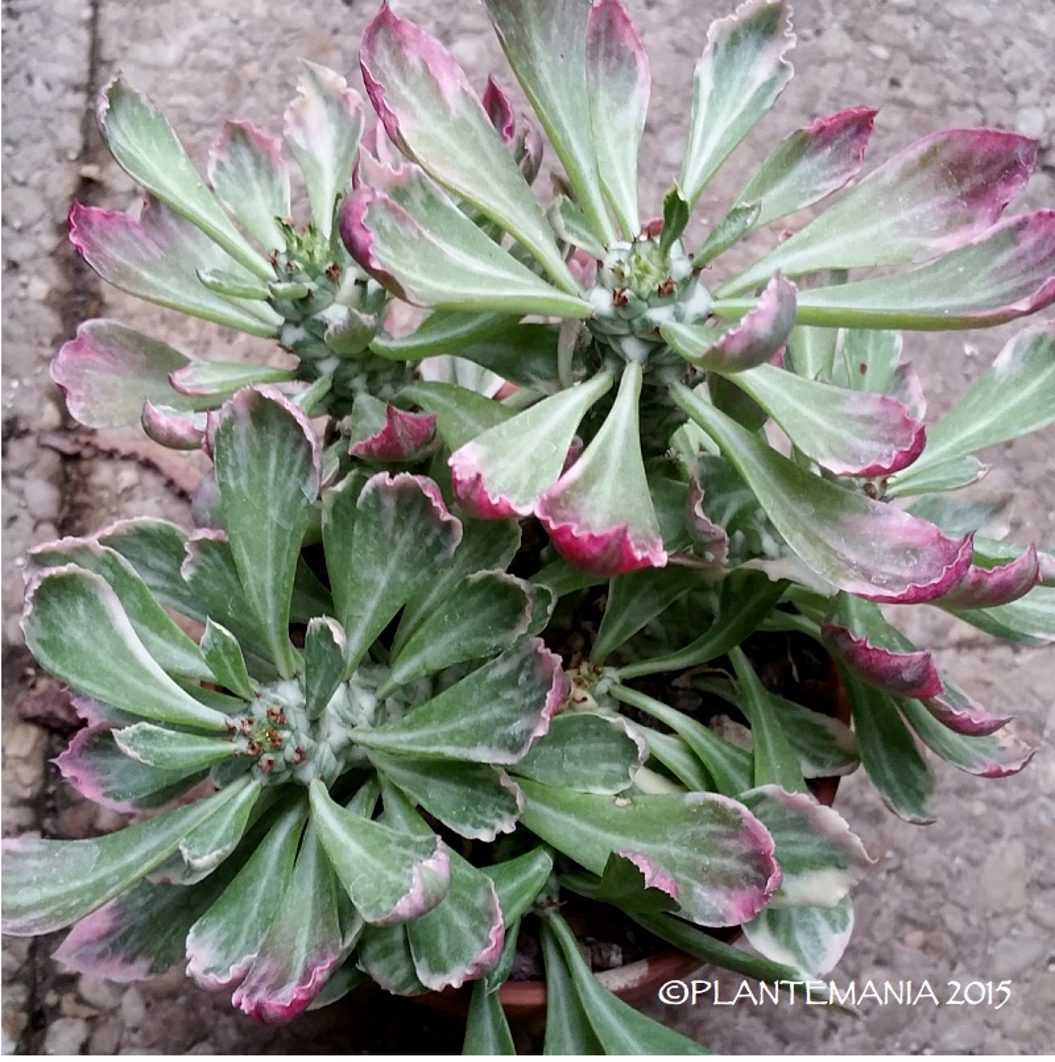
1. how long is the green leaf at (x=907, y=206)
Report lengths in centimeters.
6.3
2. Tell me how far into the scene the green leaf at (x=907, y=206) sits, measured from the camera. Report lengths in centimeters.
30.4
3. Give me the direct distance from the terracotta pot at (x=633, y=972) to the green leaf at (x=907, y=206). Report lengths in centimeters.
16.9
